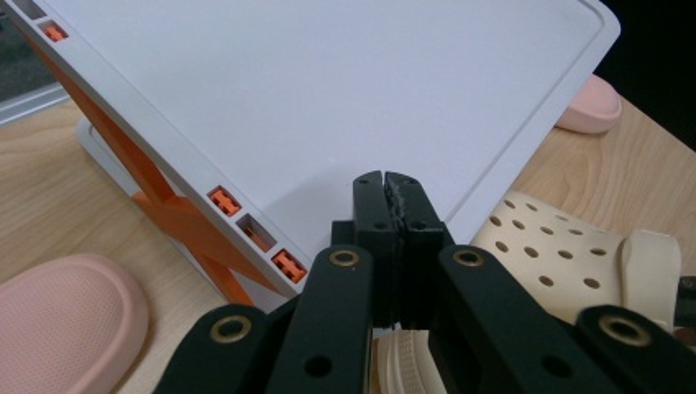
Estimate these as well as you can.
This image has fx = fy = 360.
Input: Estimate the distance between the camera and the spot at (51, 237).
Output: Roughly 24.4cm from the viewpoint.
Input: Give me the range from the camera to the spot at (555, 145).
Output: 40.5cm or so.
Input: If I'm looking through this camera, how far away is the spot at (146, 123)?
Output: Estimated at 10.9cm.
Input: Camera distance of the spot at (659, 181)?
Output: It's 41.5cm away.
